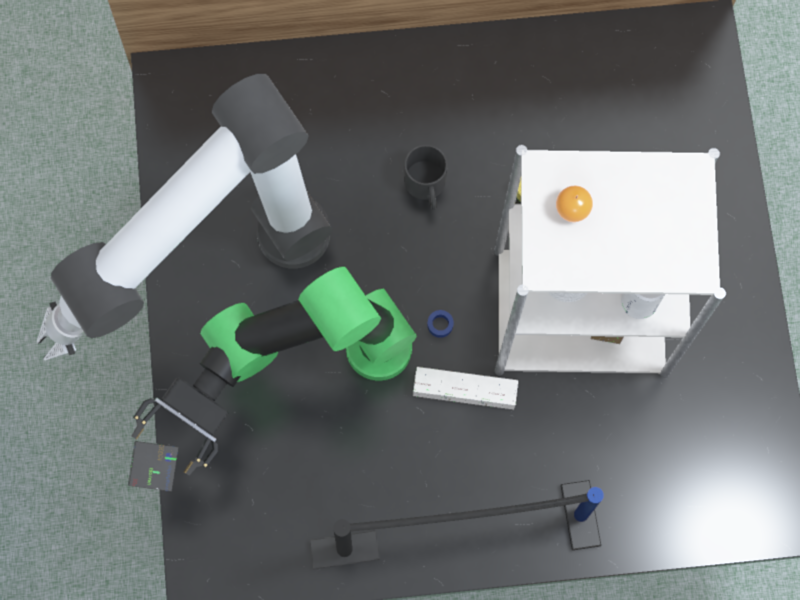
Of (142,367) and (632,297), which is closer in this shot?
(632,297)

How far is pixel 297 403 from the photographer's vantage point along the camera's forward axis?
3255 millimetres

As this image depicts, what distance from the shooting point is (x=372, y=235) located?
10.990 feet

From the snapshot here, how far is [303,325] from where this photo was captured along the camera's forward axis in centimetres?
286.4

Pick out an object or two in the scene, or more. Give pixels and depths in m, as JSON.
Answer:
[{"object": "box", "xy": [465, 388], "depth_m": 3.228}]

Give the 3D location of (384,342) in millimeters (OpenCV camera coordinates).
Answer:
(-28, 76, 3079)

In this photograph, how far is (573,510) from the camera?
3.190 m

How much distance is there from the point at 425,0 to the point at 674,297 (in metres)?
0.797

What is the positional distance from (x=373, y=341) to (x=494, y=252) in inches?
16.21

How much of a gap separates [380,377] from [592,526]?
1.586 ft

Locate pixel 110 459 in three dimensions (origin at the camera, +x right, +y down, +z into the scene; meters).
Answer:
(-0.651, 0.359, 3.860)

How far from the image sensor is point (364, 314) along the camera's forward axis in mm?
2808

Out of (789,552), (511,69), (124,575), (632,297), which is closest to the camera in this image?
(632,297)

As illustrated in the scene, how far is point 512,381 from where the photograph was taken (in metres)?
3.233

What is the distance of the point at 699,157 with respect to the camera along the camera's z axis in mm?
2820

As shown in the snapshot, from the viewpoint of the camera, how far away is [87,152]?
4.063m

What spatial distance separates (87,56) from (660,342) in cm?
165.1

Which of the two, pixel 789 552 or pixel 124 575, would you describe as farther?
pixel 124 575
